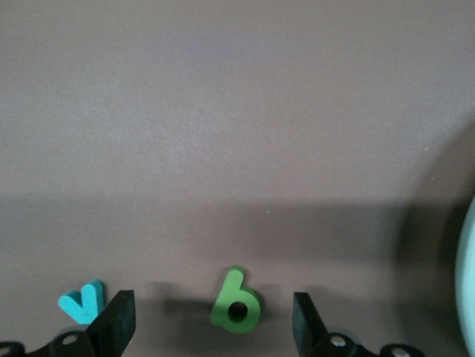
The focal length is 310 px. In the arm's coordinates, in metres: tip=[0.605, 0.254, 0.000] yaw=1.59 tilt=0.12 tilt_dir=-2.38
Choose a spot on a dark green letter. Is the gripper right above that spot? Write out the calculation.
Dark green letter: pixel (237, 300)
Going straight down, the gripper lands at: (216, 302)
Offset right in the picture ≈ 0.011 m
Offset up in the picture ≈ 0.003 m
Picture right, in the arm's axes = (cos(yaw), sin(yaw)) = (cos(1.59), sin(1.59)) = (-0.019, 1.000)
Picture up, in the arm's axes = (-sin(yaw), cos(yaw)) = (-1.000, -0.019)
Move = offset right · picture right + offset up · picture up = 0.011 · (-0.019, 1.000) + 0.003 · (-1.000, -0.019) = (-0.003, 0.011) m
New position = tip + move = (0.605, 0.254) + (-0.003, 0.011) = (0.602, 0.265) m
Distance to move = √((-0.003)² + 0.011²) = 0.011 m
Lined up (within 0.02 m)? 0.011 < 0.02, so yes
